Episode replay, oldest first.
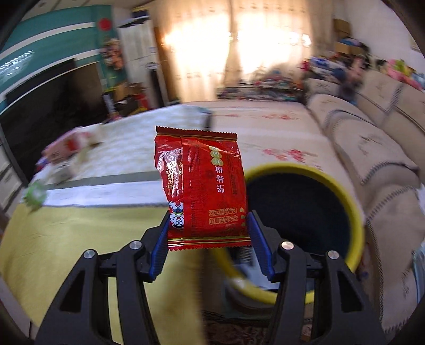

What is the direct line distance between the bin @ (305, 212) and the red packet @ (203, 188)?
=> Best guess: 25.4 cm.
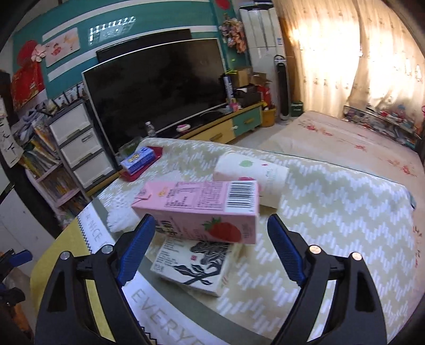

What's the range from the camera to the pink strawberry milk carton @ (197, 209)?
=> The pink strawberry milk carton @ (197, 209) sits about 12.6 cm away.
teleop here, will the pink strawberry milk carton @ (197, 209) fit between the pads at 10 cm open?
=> yes
